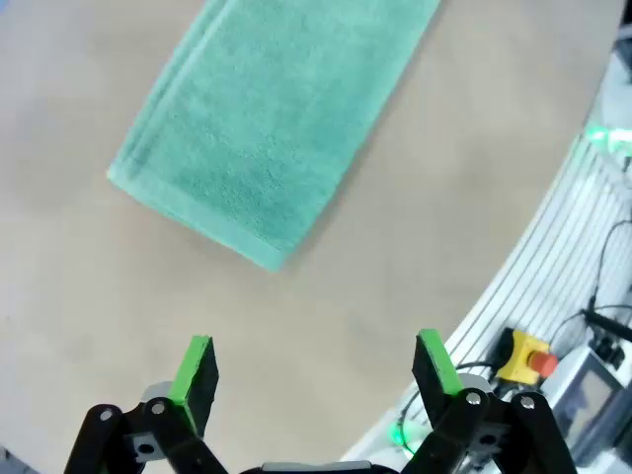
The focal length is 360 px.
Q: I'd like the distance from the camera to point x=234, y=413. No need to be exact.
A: It's 33 centimetres away.
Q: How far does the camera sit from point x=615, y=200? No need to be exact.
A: 54 centimetres.
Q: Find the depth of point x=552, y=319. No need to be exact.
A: 56 centimetres or so.
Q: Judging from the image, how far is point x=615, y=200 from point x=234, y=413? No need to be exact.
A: About 77 centimetres apart.
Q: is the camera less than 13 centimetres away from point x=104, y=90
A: no
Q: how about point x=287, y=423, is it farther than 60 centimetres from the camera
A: no
